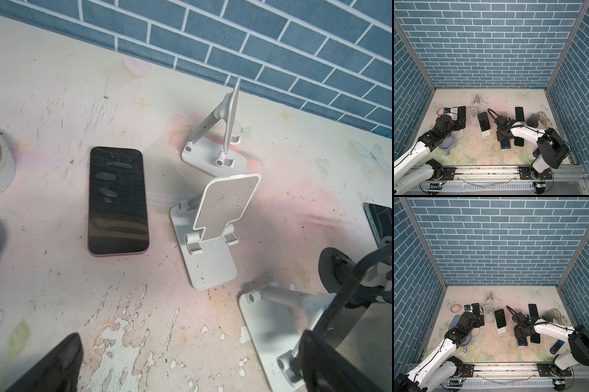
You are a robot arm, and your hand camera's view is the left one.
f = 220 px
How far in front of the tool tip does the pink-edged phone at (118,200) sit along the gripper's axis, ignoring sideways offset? 205 millimetres
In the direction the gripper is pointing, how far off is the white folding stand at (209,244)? 189 millimetres
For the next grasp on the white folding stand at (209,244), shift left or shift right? right
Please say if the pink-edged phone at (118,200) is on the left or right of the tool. left
